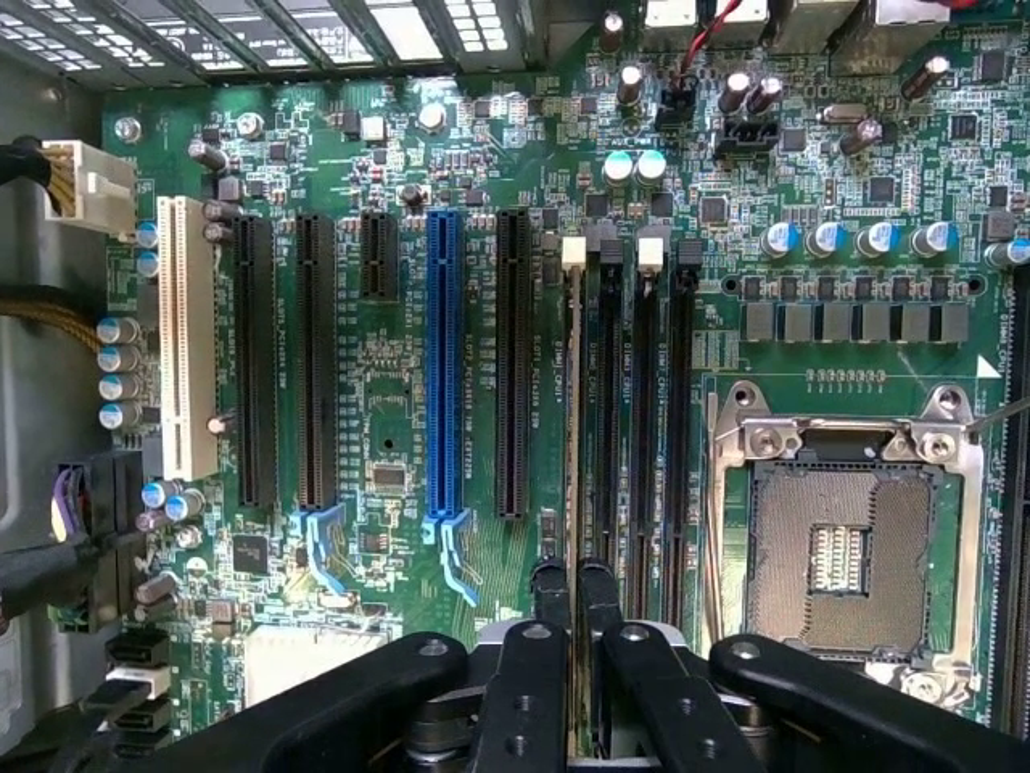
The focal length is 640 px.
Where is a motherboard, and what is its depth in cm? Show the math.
Position in the image: (628, 313)
Edge pixels: (104, 377), (1007, 362)
Span in the image = √((1007 − 104)² + (377 − 362)²) = 903 px
Actual span ≈ 26.9 cm
Distance = focal length × actual span ÷ span in the image = 640 × 26.9 ÷ 903 = 19.1 cm
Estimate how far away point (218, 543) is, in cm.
20.8
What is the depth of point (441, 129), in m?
0.19
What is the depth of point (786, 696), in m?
0.09
